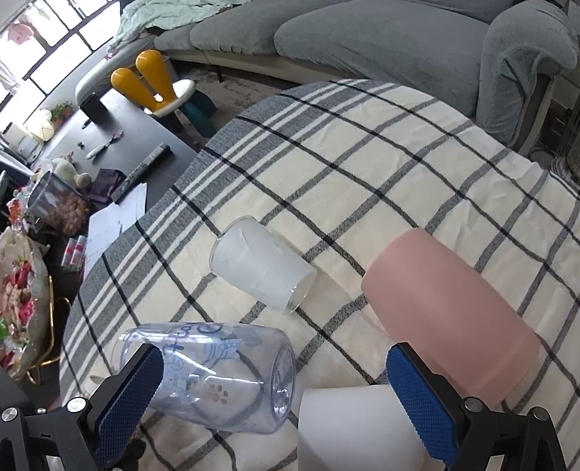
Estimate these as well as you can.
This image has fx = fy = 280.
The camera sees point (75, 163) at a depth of 705 millimetres.
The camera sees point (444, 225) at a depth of 205 millimetres.
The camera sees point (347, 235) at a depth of 222 millimetres.
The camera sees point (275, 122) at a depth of 313 millimetres.
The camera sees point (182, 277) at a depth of 242 millimetres.
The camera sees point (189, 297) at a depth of 230 millimetres.
